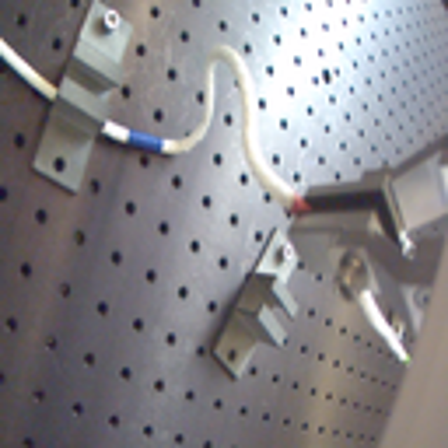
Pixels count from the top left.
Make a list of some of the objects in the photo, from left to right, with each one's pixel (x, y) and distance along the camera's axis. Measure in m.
gray metal bracket: [78, 113]; 0.183 m
metal bolt: [110, 22]; 0.203 m
gray metal bracket: [253, 320]; 0.252 m
metal bolt: [285, 253]; 0.286 m

